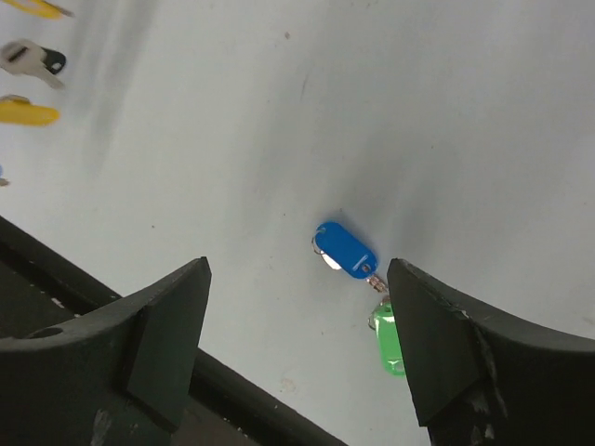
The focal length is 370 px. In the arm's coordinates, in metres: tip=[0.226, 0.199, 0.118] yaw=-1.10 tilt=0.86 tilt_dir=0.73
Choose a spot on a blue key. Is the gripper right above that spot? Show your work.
Blue key: at (333, 241)
Where the gripper would land: (343, 239)
Gap right in the image ≈ -0.007 m
Gap up in the image ≈ -0.001 m
Image right, in the arm's axes = (cos(yaw), sin(yaw)) = (cos(-1.10), sin(-1.10)) = (0.454, -0.891)
Image up, in the arm's axes = (-sin(yaw), cos(yaw)) = (0.891, 0.454)
Move = gap right * image right + gap up * image up = -0.007 * (0.454, -0.891) + (-0.001) * (0.891, 0.454) = (-0.004, 0.006) m
New position = tip + move = (0.226, 0.199) + (-0.004, 0.006) = (0.222, 0.205) m
Length of the move = sqrt((-0.004)^2 + 0.006^2) = 0.007 m
Lined up (within 0.02 m)? 0.007 < 0.02, so yes
